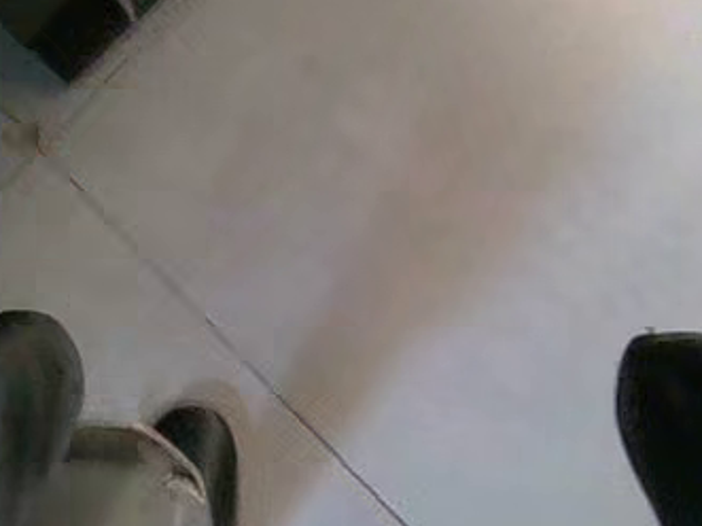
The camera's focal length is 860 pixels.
Between pixel (x=191, y=249) and pixel (x=9, y=484), the nearer to the camera turns out to be pixel (x=9, y=484).
Comparing how far pixel (x=486, y=268) and pixel (x=681, y=522) are from the camera, the farther is pixel (x=486, y=268).
In camera coordinates, pixel (x=346, y=58) has a depth of sixty-two centimetres.
The estimated depth of pixel (x=121, y=331) from the camera is sixty-one centimetres.
Measured from the camera, pixel (x=62, y=64) is fifty-eight centimetres away.
The distance separating pixel (x=9, y=484) and pixel (x=486, y=268) is roughly fifty-six centimetres.
Going straight from pixel (x=121, y=331) to pixel (x=62, y=64) covers nineteen centimetres.
